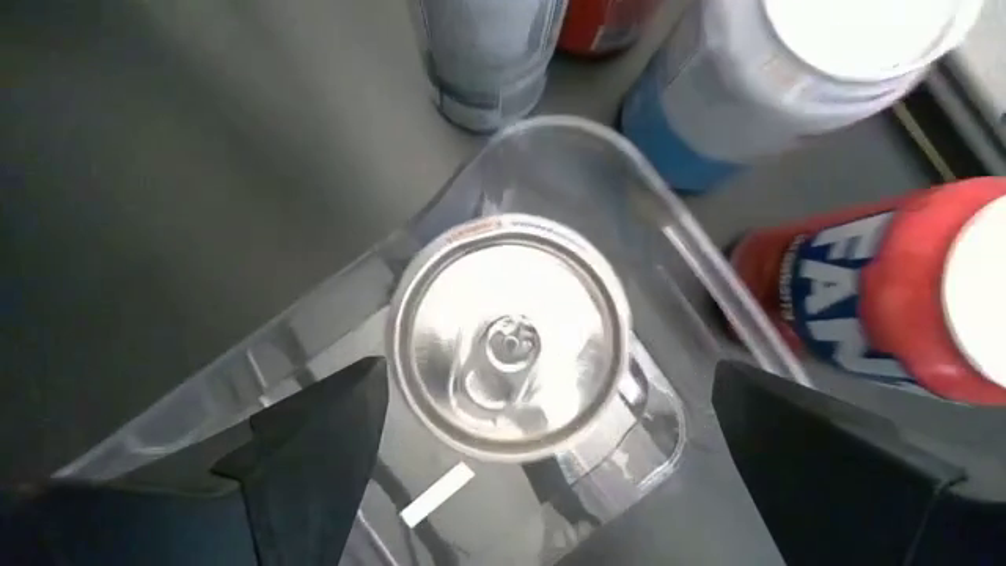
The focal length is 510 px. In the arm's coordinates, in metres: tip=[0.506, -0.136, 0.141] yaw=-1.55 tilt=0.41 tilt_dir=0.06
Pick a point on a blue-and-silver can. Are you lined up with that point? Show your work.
Blue-and-silver can: at (511, 349)
Where the gripper would land: (552, 367)
Gap right in the picture ≈ -0.009 m
Gap up in the picture ≈ 0.004 m
Picture right, in the arm's axes = (cos(yaw), sin(yaw)) = (cos(-1.55), sin(-1.55)) = (0.021, -1.000)
Picture up, in the arm's axes = (-sin(yaw), cos(yaw)) = (1.000, 0.021)
Move = gap right × picture right + gap up × picture up = -0.009 × (0.021, -1.000) + 0.004 × (1.000, 0.021) = (0.004, 0.009) m
New position = tip + move = (0.506, -0.136) + (0.004, 0.009) = (0.510, -0.127) m
Distance to move = √(0.004² + 0.009²) = 0.010 m
Lined up (within 0.02 m)? 0.010 < 0.02, so yes
